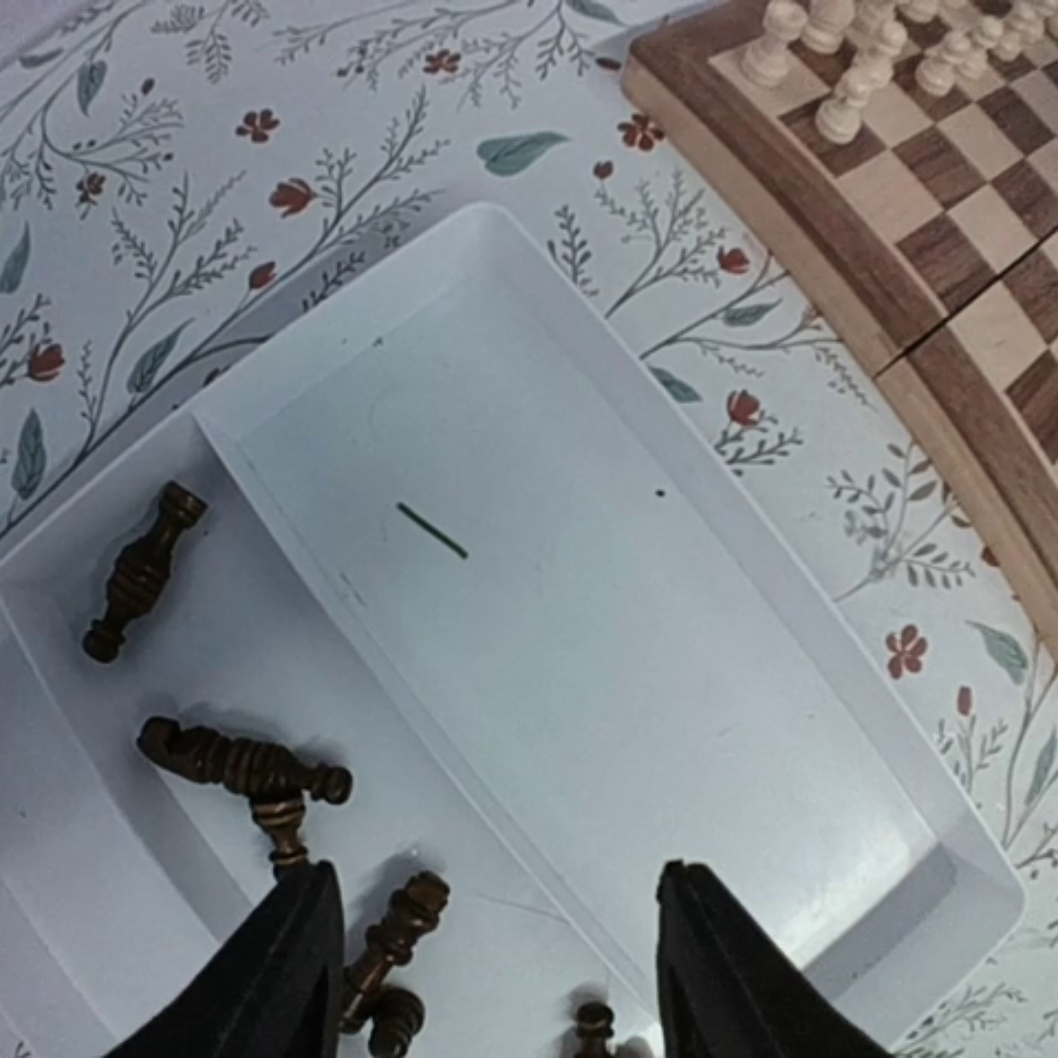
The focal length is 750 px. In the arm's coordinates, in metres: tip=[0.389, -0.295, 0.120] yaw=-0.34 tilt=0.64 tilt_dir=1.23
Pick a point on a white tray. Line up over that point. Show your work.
White tray: at (596, 699)
Spot straight below the gripper: (500, 779)
Error right in the picture ≈ 0.027 m
Error up in the picture ≈ 0.022 m
Picture right, in the arm's axes = (cos(yaw), sin(yaw)) = (cos(-0.34), sin(-0.34)) = (0.943, -0.333)
Picture up, in the arm's axes = (-sin(yaw), cos(yaw)) = (0.333, 0.943)
Move = error right · picture right + error up · picture up = 0.027 · (0.943, -0.333) + 0.022 · (0.333, 0.943) = (0.033, 0.012) m
Goal = tip + move = (0.389, -0.295) + (0.033, 0.012) = (0.422, -0.283) m
Length of the move = √(0.033² + 0.012²) = 0.035 m
Lined up before the move (within 0.02 m)? 0.035 ≥ 0.02, so no
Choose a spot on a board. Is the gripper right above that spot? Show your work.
Board: at (1001, 247)
Spot straight below the gripper: (500, 779)
Error right in the picture ≈ 0.175 m
Error up in the picture ≈ 0.165 m
Picture right, in the arm's axes = (cos(yaw), sin(yaw)) = (cos(-0.34), sin(-0.34)) = (0.943, -0.333)
Picture up, in the arm's axes = (-sin(yaw), cos(yaw)) = (0.333, 0.943)
Move = error right · picture right + error up · picture up = 0.175 · (0.943, -0.333) + 0.165 · (0.333, 0.943) = (0.220, 0.097) m
Goal = tip + move = (0.389, -0.295) + (0.220, 0.097) = (0.609, -0.198) m
Length of the move = √(0.220² + 0.097²) = 0.240 m
Lined up (within 0.02 m)? 0.240 ≥ 0.02, so no
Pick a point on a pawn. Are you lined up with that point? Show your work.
Pawn: at (765, 56)
Spot straight below the gripper: (500, 779)
Error right in the picture ≈ 0.091 m
Error up in the picture ≈ 0.227 m
Picture right, in the arm's axes = (cos(yaw), sin(yaw)) = (cos(-0.34), sin(-0.34)) = (0.943, -0.333)
Picture up, in the arm's axes = (-sin(yaw), cos(yaw)) = (0.333, 0.943)
Move = error right · picture right + error up · picture up = 0.091 · (0.943, -0.333) + 0.227 · (0.333, 0.943) = (0.161, 0.184) m
Goal = tip + move = (0.389, -0.295) + (0.161, 0.184) = (0.550, -0.111) m
Length of the move = √(0.161² + 0.184²) = 0.244 m
Lined up (within 0.02 m)? 0.244 ≥ 0.02, so no
